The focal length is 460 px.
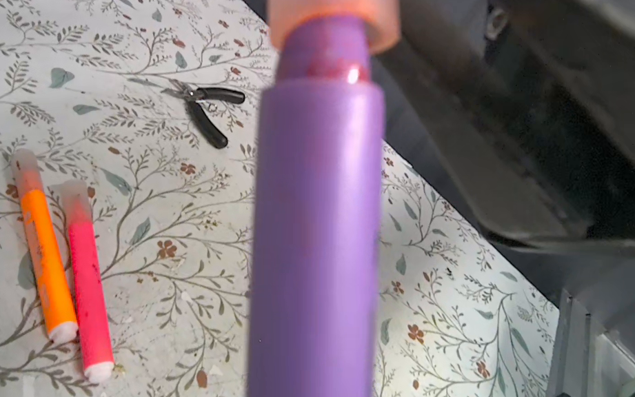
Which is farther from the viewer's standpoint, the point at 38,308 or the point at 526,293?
the point at 526,293

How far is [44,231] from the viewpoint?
282 millimetres

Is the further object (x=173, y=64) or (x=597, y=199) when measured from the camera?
(x=173, y=64)

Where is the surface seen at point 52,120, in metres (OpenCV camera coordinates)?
(-0.213, -0.059, 0.358)

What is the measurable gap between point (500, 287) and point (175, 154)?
410 millimetres

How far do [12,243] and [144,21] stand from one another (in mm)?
334

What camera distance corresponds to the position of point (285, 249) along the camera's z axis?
4.9 cm

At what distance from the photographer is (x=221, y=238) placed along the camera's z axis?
0.380 metres

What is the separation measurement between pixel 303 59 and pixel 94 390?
0.871 feet

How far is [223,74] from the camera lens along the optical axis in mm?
547

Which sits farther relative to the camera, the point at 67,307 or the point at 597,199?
the point at 67,307

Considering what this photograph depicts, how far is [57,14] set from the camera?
1.465ft

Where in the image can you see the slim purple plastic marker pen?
(311, 298)

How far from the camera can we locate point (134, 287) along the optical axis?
0.309 m

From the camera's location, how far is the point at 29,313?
261mm

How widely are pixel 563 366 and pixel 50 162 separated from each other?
1.808ft

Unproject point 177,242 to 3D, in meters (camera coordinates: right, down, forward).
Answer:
(-0.108, 0.030, 0.353)

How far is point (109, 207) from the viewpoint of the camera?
33.8 cm
